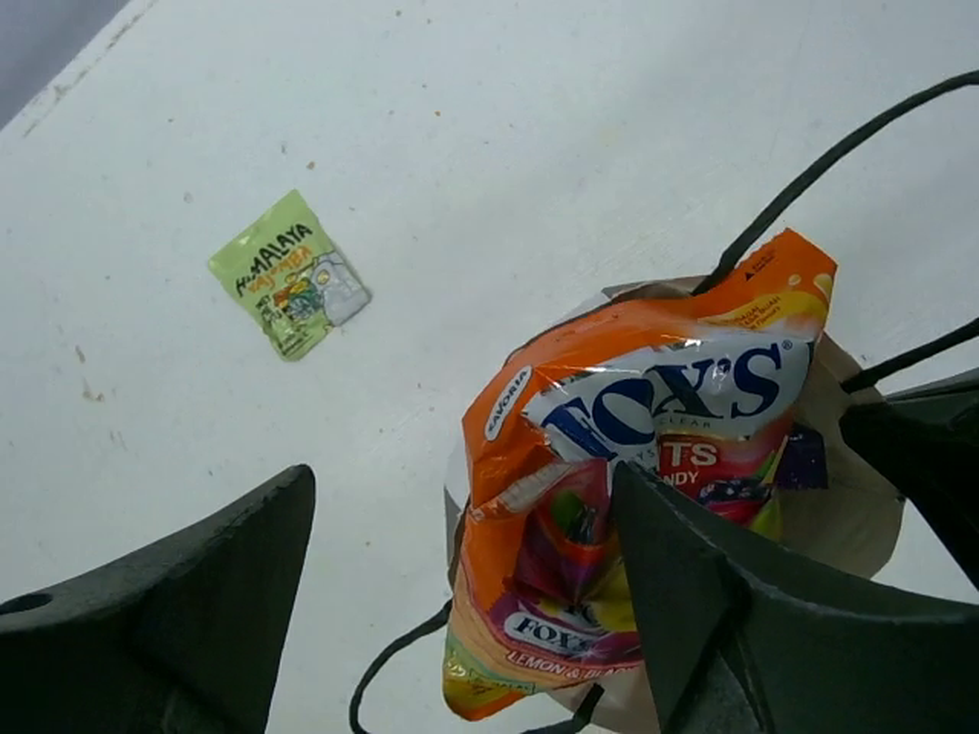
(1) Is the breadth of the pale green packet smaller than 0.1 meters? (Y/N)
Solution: Y
